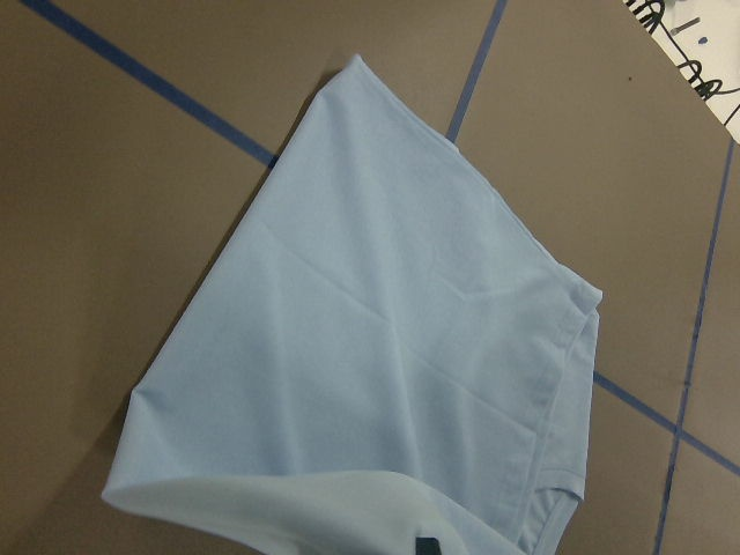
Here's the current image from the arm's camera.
Pixel (542,216) to the shirt located at (382,346), how far (cm)? Reply in plain English. -> I get 21.4 centimeters.
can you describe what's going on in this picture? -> a piece of light blue clothing, probably a shirt, lies partly folded on a brown surface marked with dark blue lines. part of the cloth at the bottom is raised toward the camera and looks blurry. a bit of something white with black markings shows in the top right corner.
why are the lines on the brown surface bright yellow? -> they're not yellow, they're dark blue
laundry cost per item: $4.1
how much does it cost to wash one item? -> it costs $4.1 per item.
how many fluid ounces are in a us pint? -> there are 16 fluid ounces in a us pint.
Depth estimate for pixel (347,282), please. In cm, please. Reply in plain English. -> Approximately 35.8 centimeters.
Looking at this photo, would you say pixel (542,216) is nearer to the camera than the shirt located at (382,346)? -> no
So how far is pixel (532,165) from pixel (688,505) (cm)? Reply in plain English. -> The distance is about 35.3 centimeters.
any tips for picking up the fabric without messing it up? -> pinch an edge and lift gently
